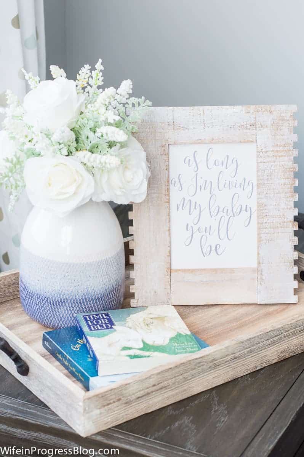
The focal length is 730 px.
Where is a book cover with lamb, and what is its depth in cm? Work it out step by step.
Location: (135, 338)
Opposite edges: (84, 339), (194, 337)
Size in the image = sqrt((194 - 84)^2 + (339 - 337)^2) = 110 px
True size: about 14.3 cm
Depth = focal length * true size / size in the image = 730 * 14.3 / 110 = 94.9 cm
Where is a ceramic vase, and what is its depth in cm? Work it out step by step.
Location: (71, 264)
Opposite edges: (43, 324), (100, 202)
Size in the image = sqrt((100 - 43)^2 + (324 - 202)^2) = 135 px
True size: about 18.7 cm
Depth = focal length * true size / size in the image = 730 * 18.7 / 135 = 101.1 cm
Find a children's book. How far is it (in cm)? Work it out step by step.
Location: (80, 356)
Opposite edges: (44, 347), (207, 347)
Size in the image = 207 - 44 = 163 px
True size: about 21.0 cm
Depth = focal length * true size / size in the image = 730 * 21.0 / 163 = 94.0 cm
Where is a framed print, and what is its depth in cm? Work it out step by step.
Location: (215, 206)
Opposite edges: (203, 304), (231, 106)
Size in the image = sqrt((231 - 203)^2 + (304 - 106)^2) = 200 px
True size: about 29.3 cm
Depth = focal length * true size / size in the image = 730 * 29.3 / 200 = 106.9 cm
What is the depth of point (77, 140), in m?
0.983
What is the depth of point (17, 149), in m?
0.981
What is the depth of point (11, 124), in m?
0.957
